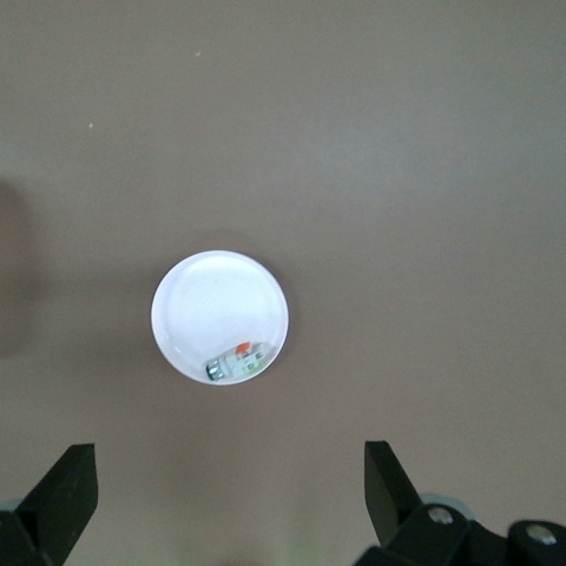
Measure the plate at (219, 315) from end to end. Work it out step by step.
Real span ≈ 18.4 cm
Endpoints: (171, 269), (268, 366)
Span in pixels = √((268 - 171)² + (366 - 269)²) = 137 px
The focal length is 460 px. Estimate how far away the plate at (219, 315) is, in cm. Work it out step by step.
Distance from the camera = focal length × real span / span in pixels = 460 × 18.4 / 137 = 61.8 cm
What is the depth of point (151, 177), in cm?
60.7
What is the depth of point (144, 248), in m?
0.624
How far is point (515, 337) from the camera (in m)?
0.615
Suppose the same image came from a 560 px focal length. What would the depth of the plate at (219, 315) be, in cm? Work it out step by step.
Distance from the camera = focal length × real span / span in pixels = 560 × 18.4 / 137 = 75.2 cm
